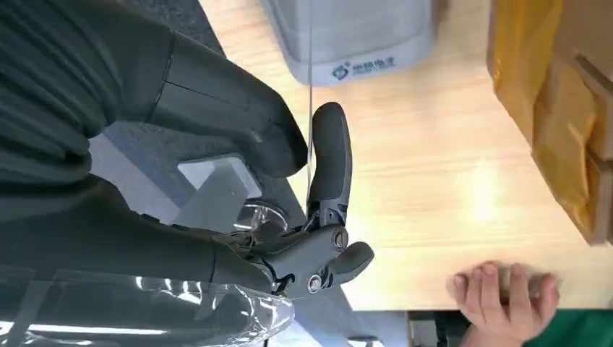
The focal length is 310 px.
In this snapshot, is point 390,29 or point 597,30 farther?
point 390,29

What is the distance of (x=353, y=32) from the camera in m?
0.172

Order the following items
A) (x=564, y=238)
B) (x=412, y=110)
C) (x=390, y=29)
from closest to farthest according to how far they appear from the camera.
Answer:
(x=390, y=29)
(x=412, y=110)
(x=564, y=238)

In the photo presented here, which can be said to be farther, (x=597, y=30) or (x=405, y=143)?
(x=405, y=143)

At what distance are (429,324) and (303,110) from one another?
2388 mm

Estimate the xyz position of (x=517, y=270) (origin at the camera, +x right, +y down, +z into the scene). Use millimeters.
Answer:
(256, 116, 378)

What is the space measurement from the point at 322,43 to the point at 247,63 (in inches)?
2.31

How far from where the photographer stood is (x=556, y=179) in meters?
0.120

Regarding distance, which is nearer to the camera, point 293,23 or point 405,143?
point 293,23

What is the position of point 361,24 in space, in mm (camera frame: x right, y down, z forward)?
(29, -82, 167)

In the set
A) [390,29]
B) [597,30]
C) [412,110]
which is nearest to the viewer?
[597,30]

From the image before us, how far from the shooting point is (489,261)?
0.385 m

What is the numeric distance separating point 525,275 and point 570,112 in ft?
1.154

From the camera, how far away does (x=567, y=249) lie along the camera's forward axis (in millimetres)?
345

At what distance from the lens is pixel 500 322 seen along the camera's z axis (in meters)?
0.379

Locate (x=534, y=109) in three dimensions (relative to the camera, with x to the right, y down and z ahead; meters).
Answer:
(0.097, -0.028, 0.132)

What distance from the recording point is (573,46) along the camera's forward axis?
10.2cm

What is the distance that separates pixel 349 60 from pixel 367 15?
2.5 centimetres

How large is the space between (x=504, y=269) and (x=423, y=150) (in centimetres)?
26.3

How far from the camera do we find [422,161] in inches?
10.06

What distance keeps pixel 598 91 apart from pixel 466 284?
1.246 ft

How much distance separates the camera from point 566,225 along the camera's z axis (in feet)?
1.011

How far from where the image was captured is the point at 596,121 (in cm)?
9.6
